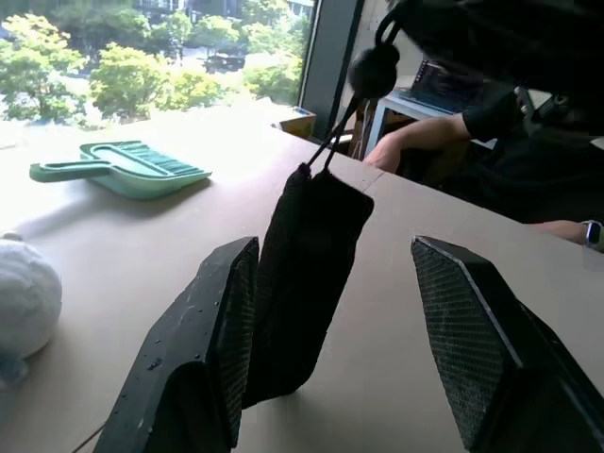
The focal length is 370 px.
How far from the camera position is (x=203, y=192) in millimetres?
565

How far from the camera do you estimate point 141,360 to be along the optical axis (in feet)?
0.212

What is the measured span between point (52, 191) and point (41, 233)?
0.107 metres

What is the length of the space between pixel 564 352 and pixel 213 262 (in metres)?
0.068

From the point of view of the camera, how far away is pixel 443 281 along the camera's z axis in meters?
0.085

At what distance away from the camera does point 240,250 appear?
8.5 centimetres

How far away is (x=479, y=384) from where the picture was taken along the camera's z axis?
0.221 feet

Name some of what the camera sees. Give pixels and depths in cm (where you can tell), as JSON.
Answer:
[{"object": "pouch", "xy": [308, 283]}, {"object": "green dustpan", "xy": [124, 170], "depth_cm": 50.4}]

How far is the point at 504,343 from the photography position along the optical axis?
2.51 inches

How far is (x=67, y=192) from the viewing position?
1.633 feet

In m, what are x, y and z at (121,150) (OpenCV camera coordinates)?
(-0.286, -0.118, 0.569)

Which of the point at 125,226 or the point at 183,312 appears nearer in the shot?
the point at 183,312

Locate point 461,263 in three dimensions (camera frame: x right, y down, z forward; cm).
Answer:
(3.2, 0.8, 7.8)

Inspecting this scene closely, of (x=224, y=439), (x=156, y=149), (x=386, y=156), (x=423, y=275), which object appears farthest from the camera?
(x=386, y=156)

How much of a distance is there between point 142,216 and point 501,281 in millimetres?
481

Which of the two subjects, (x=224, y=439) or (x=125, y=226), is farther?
(x=125, y=226)

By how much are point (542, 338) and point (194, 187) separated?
55.5 centimetres

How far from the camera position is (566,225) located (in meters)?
0.792
